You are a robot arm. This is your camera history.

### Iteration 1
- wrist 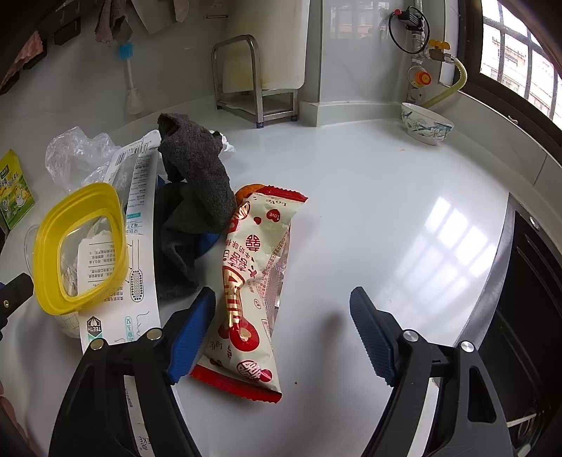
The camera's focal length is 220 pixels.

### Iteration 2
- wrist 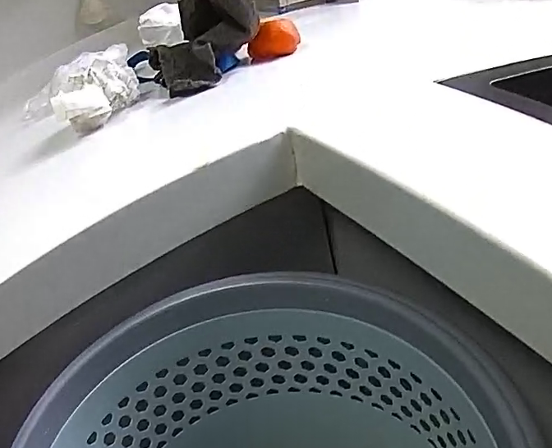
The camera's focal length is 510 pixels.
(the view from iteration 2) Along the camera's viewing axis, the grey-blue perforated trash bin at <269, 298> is eleven inches out.
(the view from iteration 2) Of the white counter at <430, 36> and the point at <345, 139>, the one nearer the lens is the point at <345, 139>.
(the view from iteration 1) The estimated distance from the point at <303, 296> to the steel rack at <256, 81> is twelve inches.
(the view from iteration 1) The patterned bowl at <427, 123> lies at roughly eleven inches from the camera.
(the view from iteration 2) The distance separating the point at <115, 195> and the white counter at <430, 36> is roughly eleven inches.
